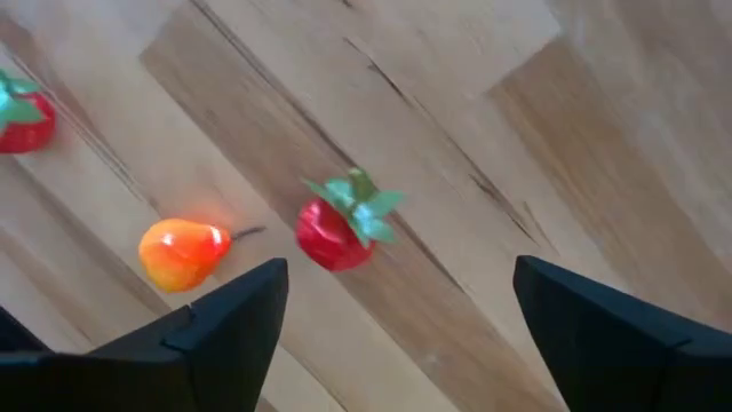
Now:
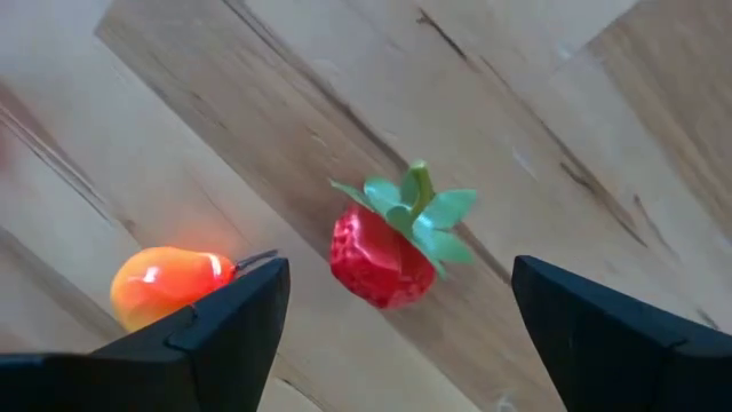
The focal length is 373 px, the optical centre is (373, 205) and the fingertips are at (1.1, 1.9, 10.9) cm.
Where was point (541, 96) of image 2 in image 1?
[456, 126]
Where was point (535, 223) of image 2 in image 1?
[452, 217]
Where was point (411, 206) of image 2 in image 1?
[354, 200]
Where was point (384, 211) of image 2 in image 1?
[334, 202]
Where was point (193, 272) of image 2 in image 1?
[199, 240]
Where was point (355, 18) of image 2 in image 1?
[324, 63]
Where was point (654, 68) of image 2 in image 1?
[535, 112]
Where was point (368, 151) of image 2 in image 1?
[331, 157]
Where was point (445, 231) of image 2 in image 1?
[379, 219]
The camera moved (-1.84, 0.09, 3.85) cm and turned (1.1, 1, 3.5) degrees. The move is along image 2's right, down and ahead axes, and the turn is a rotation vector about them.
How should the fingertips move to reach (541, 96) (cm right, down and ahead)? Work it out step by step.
Same point in image 1: (456, 126)
Lens distortion: small
Corrected for the turn = (456, 126) rotated by (-1.1, -1, -3.5) degrees = (444, 129)
Parallax in x = 444 − 541 = -97 px
Pixels from centre = 444 − 373 = 71 px
Depth = (focal length × move right − pixels from centre × move ahead) / parallax = (373 × (-1.84) − 71 × 3.85) / (-97) = (-686.32 − 273.35) / (-97) = -959.67 / (-97) = 9.9 cm
Right of the camera = (x − centre x) × depth / focal length = (541 − 373) × 9.9 / 373 = 4.5 cm
Down from the camera = (y − centre y) × depth / focal length = (96 − 205) × 9.9 / 373 = -2.9 cm
Offset = (right, down, depth) − fingertips = (4.5, -2.9, 9.9) − (1.1, 1.9, 10.9) = (3.4, -4.8, -1.0) cm
If I closed now, would that point be between the fingertips? no
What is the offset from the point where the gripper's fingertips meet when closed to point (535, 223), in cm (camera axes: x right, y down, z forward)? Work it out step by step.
Same point in image 1: (452, 217)
Lens distortion: small
Corrected for the turn = (452, 217) rotated by (-1.1, -1, -3.5) degrees = (446, 219)
Parallax in x = 446 − 535 = -89 px
Pixels from centre = 446 − 373 = 73 px
Depth = (focal length × move right − pixels from centre × move ahead) / parallax = (373 × (-1.84) − 73 × 3.85) / (-89) = (-686.32 − 281.05) / (-89) = -967.37 / (-89) = 10.9 cm
Right of the camera = (x − centre x) × depth / focal length = (535 − 373) × 10.9 / 373 = 4.7 cm
Down from the camera = (y − centre y) × depth / focal length = (223 − 205) × 10.9 / 373 = 0.5 cm
Offset = (right, down, depth) − fingertips = (4.7, 0.5, 10.9) − (1.1, 1.9, 10.9) = (3.6, -1.4, 0.0) cm
If I closed now, would that point be between the fingertips? maybe
